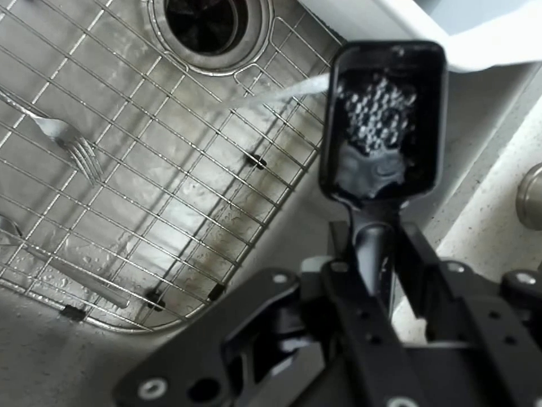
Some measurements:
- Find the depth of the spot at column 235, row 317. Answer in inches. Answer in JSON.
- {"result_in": 4.0}
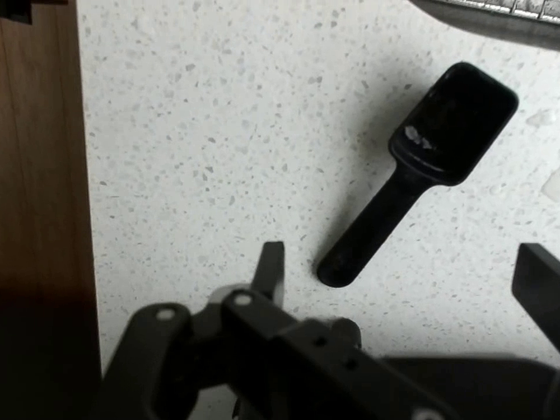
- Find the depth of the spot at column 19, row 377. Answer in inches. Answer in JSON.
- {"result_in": 52.0}
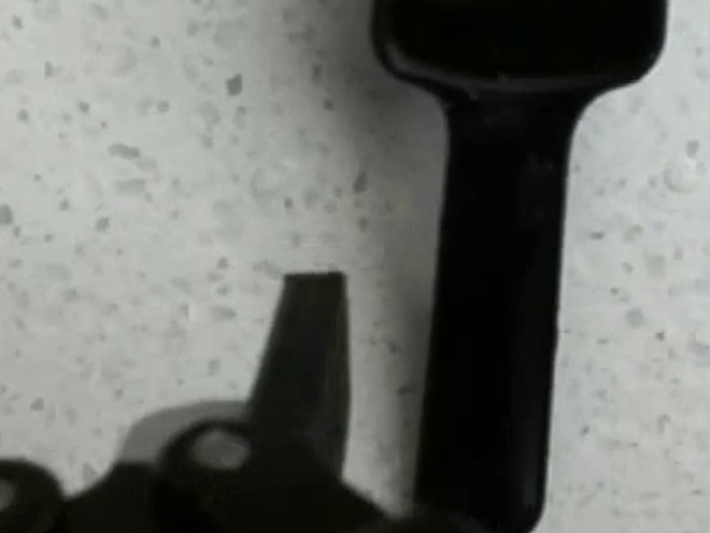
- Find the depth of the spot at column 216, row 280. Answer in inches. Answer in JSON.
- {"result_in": 9.1}
